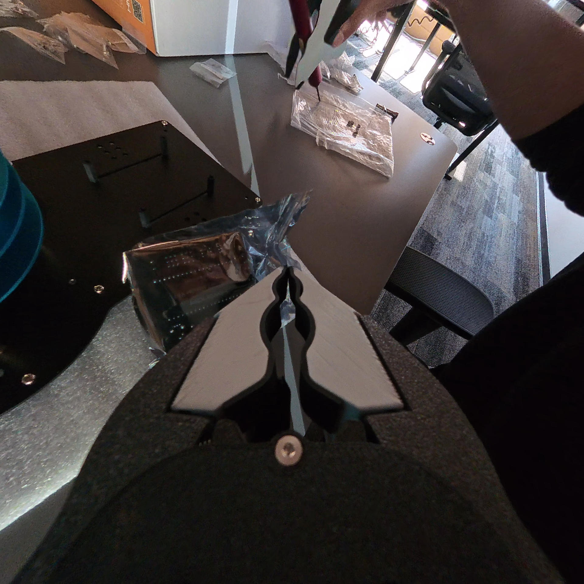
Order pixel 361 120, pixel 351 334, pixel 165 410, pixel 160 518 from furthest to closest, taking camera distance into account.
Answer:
pixel 361 120, pixel 351 334, pixel 165 410, pixel 160 518

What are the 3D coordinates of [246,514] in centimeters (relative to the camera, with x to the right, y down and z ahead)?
(-0.8, 3.9, 4.3)

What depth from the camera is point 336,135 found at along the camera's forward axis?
0.365m

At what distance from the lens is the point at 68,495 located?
11.8 cm

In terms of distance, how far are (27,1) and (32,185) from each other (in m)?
0.299

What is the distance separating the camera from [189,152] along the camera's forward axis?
0.770 ft

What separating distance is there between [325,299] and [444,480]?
67 millimetres

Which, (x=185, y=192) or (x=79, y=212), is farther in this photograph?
(x=185, y=192)

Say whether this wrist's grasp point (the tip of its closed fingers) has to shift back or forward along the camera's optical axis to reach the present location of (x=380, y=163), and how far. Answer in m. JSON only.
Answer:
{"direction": "forward", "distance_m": 0.214}

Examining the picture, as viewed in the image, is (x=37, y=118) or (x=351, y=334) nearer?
(x=351, y=334)

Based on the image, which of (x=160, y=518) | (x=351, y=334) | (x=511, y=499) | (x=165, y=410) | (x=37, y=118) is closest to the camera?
(x=160, y=518)

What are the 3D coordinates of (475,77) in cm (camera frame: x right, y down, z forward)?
(117.0, -136.8, 156.4)

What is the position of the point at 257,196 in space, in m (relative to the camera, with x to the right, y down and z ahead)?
(-0.034, -0.093, 0.238)

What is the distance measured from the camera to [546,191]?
2.660 metres

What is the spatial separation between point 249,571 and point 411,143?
0.566 meters

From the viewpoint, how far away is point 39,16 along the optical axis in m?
0.271

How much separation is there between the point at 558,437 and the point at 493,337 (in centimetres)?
10.5

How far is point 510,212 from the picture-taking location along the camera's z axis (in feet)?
7.337

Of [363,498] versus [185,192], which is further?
[185,192]

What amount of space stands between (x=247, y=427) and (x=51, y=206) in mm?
204

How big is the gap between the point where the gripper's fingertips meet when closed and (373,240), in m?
0.170

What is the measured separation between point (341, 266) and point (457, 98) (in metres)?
2.207

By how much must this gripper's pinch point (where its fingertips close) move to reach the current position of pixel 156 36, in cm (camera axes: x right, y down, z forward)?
(-16.0, -28.7, 13.7)

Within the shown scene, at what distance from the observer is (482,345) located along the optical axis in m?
0.257

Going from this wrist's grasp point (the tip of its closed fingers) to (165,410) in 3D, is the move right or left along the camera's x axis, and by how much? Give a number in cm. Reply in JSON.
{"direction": "left", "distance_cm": 3.3}

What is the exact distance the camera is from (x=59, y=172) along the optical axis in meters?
0.181

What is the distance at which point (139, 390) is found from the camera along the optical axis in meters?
0.068
